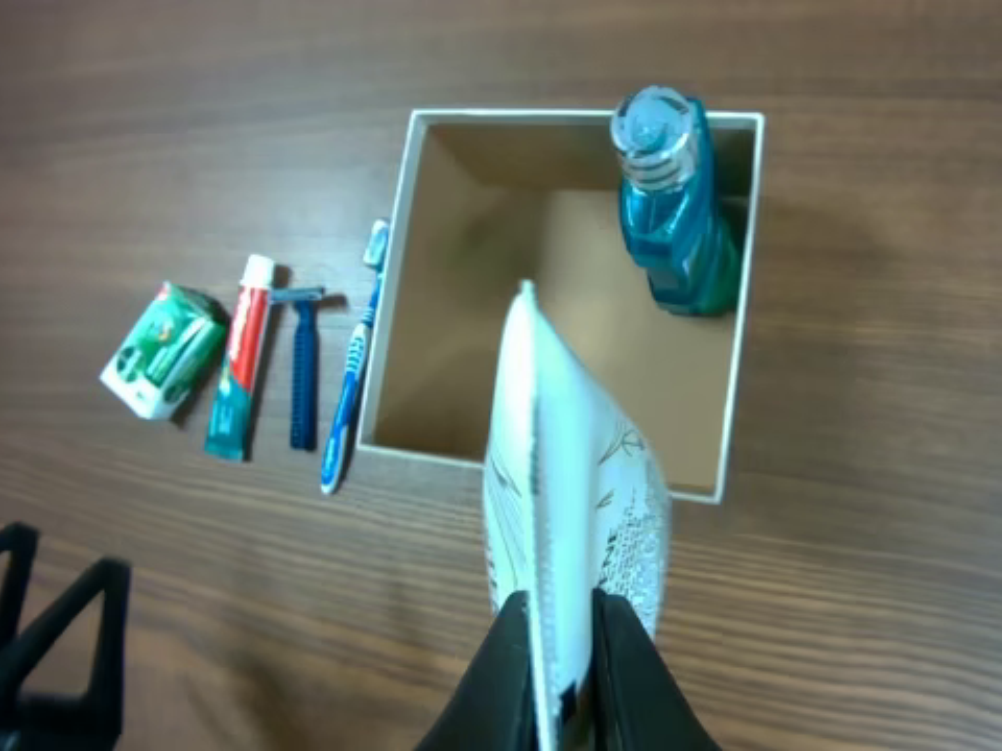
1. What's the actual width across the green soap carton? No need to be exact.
Probably around 6 cm.
